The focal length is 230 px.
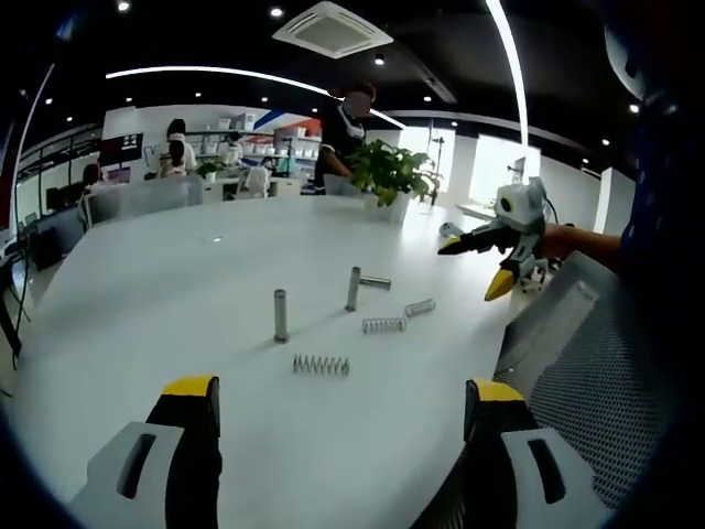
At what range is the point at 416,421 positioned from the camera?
0.515 ft

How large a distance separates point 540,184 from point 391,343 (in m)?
0.30

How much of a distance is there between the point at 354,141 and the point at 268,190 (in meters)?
1.93

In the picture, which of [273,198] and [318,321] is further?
[273,198]

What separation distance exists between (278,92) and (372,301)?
5.74 m

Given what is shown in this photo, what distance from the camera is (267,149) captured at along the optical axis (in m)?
4.62

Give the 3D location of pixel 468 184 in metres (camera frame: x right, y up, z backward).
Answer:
(2.519, 1.872, -4.292)

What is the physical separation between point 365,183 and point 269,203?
0.49 m

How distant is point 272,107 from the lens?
13.582ft

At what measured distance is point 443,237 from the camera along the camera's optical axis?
2.627ft

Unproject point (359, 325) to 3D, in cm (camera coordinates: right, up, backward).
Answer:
(1.1, -6.4, -27.7)

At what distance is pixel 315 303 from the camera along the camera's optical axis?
12.22 inches

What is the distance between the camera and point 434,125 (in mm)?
4434

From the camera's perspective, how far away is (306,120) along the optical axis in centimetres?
439.7

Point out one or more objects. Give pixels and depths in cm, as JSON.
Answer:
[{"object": "leafy plant", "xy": [388, 171], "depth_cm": 79.2}]

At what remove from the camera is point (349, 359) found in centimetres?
22.1

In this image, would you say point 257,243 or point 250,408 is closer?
point 250,408
